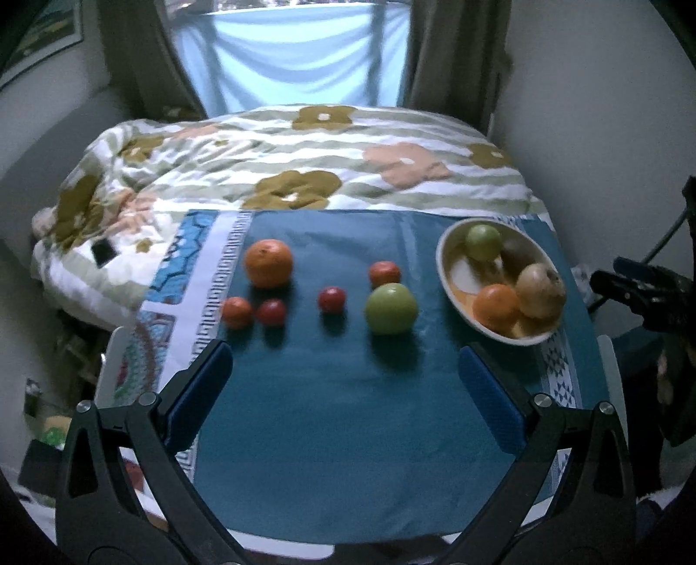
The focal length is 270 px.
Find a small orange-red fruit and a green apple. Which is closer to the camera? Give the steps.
Small orange-red fruit: pixel (383, 274), depth ≈ 30.3 cm
Green apple: pixel (390, 308), depth ≈ 25.9 cm
Depths: 25.9 < 30.3
Closer to the camera: green apple
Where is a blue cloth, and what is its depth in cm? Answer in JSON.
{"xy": [330, 417], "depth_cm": 23.0}
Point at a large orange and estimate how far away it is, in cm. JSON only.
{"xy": [267, 262], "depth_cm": 28.9}
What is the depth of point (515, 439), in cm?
5.7
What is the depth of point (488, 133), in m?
1.235
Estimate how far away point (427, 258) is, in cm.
35.5
